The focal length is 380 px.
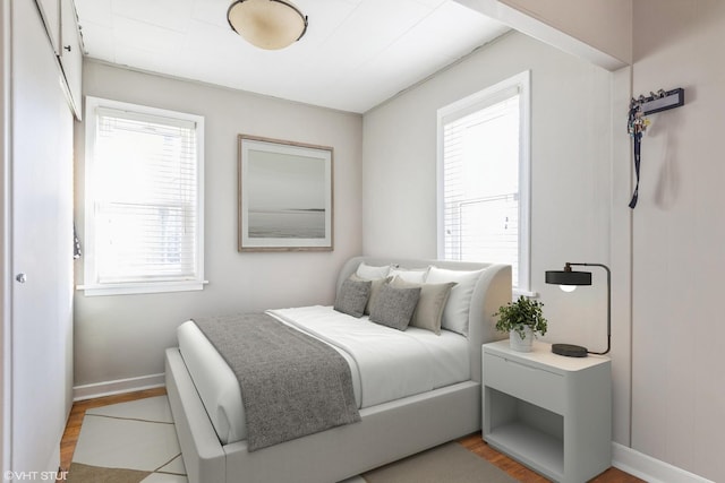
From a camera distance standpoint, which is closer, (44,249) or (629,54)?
(44,249)

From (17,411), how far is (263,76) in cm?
299

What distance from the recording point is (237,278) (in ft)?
12.4

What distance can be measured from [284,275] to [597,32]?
10.6 feet

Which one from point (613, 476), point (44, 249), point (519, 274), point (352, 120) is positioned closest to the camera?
point (44, 249)

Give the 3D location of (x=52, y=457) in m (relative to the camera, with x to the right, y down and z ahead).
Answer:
(-1.53, 1.07, 1.90)

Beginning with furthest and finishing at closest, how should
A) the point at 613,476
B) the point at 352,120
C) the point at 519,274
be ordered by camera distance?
the point at 352,120, the point at 519,274, the point at 613,476

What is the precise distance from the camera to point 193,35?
2.78m

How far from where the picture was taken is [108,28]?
270 centimetres

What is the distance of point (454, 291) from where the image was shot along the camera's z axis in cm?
278

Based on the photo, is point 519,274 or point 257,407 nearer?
point 257,407

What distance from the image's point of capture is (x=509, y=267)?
2625mm

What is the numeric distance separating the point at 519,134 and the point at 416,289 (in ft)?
4.36

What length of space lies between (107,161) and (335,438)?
2.92 meters

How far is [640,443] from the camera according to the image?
2041 mm

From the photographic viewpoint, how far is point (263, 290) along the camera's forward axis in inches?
154

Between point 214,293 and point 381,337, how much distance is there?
1923 millimetres

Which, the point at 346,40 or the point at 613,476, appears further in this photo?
the point at 346,40

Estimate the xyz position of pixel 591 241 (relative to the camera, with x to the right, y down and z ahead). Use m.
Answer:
(1.38, 0.00, 2.31)

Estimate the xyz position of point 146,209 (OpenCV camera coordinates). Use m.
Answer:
(-1.90, -0.28, 3.38)

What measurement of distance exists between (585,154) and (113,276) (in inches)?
145

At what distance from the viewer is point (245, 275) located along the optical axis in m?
3.82

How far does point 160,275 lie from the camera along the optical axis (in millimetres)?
3445
